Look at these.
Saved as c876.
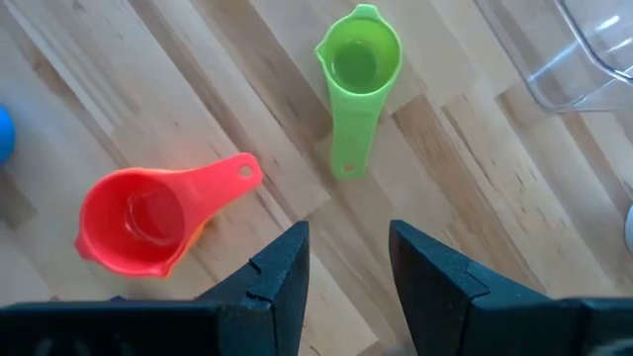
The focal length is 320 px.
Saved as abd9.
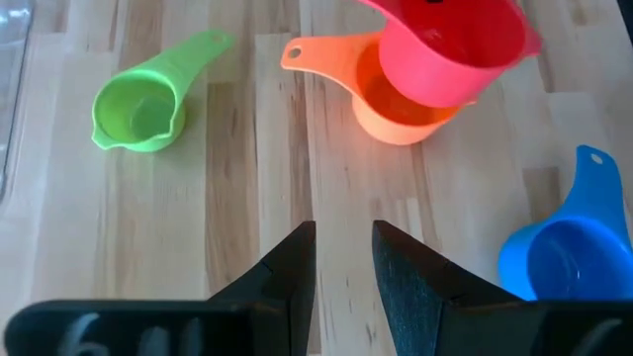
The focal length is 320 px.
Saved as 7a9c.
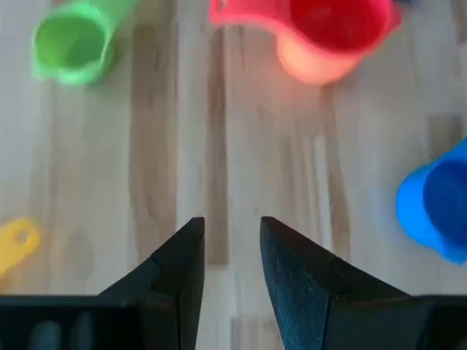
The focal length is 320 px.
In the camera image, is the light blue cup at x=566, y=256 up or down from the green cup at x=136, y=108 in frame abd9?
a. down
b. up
a. down
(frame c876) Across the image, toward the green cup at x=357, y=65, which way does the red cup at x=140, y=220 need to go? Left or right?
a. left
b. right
b. right
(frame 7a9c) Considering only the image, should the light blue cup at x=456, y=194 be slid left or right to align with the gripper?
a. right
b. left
b. left
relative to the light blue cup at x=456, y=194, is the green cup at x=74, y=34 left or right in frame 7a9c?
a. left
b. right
a. left
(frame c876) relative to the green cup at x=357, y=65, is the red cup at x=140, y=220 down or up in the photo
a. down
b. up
a. down
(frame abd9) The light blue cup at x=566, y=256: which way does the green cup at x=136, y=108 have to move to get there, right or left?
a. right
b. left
a. right
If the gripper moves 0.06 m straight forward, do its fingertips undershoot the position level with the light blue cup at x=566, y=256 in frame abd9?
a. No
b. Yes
b. Yes
